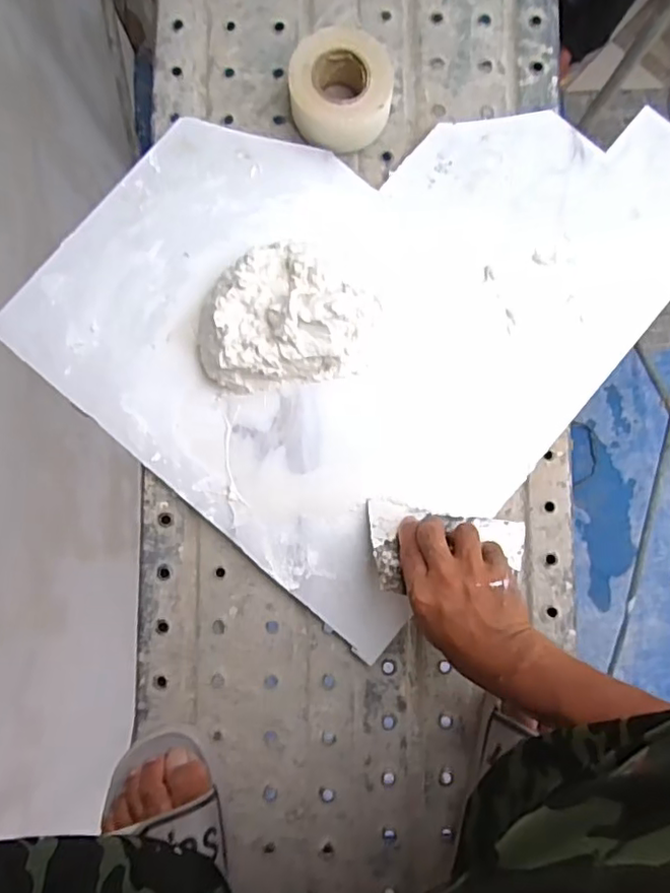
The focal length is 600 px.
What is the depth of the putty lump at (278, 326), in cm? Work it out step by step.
Endpoints: (199, 317), (381, 317)
True span ≈ 17.1 cm
Apparent span = 381 − 199 = 182 px
Distance = focal length × true span ÷ apparent span = 600 × 17.1 ÷ 182 = 56.4 cm
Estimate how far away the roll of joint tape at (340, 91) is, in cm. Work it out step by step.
Endpoints: (340, 26), (340, 154)
True span ≈ 12.8 cm
Apparent span = 154 − 26 = 128 px
Distance = focal length × true span ÷ apparent span = 600 × 12.8 ÷ 128 = 60.0 cm
